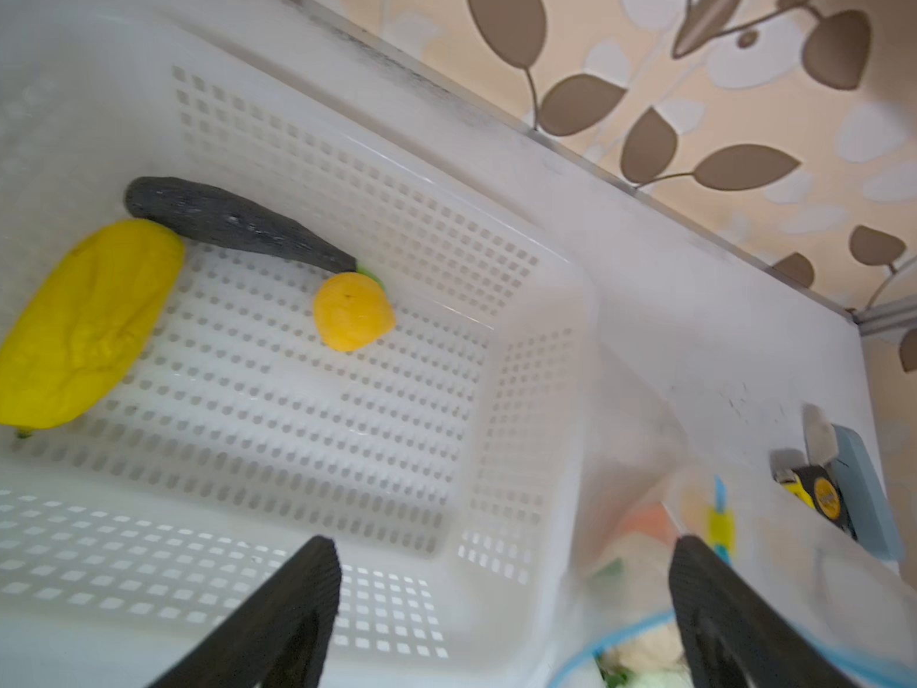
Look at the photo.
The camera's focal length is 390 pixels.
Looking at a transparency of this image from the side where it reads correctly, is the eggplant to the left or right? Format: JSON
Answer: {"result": "left"}
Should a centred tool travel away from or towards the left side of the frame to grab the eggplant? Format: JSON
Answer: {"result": "towards"}
